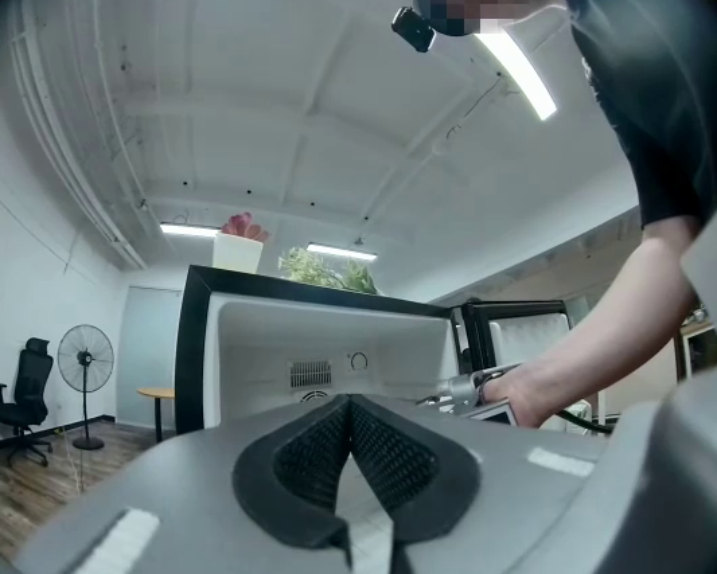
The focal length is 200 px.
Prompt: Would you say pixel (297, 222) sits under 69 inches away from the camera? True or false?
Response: False

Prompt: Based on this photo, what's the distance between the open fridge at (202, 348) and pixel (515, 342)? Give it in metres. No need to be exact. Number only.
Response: 0.50

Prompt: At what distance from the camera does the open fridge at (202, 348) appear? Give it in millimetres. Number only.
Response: 128

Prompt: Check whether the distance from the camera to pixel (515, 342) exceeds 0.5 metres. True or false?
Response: False

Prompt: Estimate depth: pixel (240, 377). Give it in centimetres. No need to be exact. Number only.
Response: 30

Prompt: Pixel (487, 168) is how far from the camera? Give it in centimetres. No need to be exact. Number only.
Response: 286

